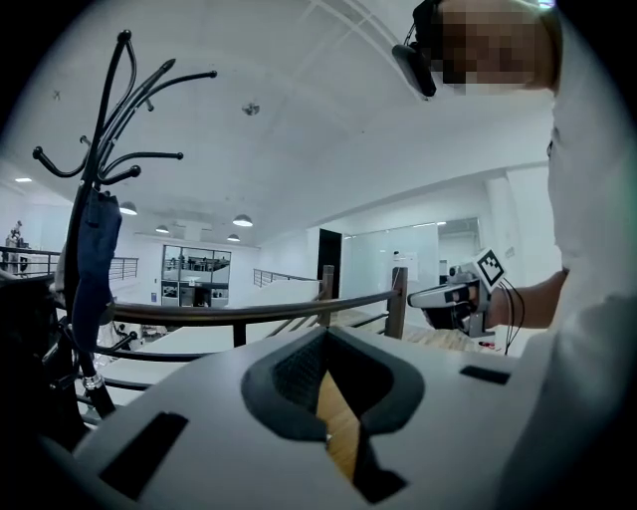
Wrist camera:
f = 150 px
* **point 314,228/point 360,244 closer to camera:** point 314,228
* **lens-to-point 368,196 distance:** 2.0 m
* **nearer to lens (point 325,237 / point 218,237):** point 325,237
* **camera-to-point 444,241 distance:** 3.7 m
